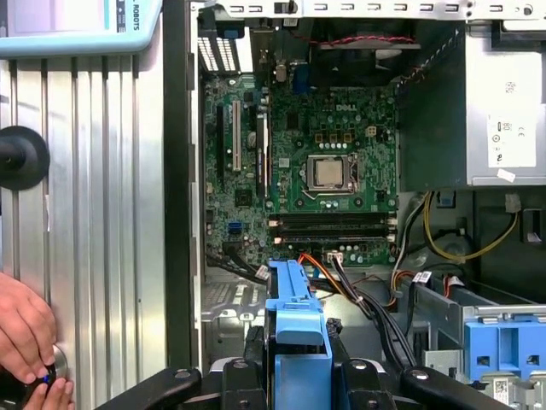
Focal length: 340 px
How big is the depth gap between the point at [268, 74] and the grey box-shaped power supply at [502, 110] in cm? 10.7
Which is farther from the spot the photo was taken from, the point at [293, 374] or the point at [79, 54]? point at [79, 54]
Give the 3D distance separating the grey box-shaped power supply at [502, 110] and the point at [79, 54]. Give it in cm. 46.9
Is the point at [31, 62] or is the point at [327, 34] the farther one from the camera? point at [31, 62]
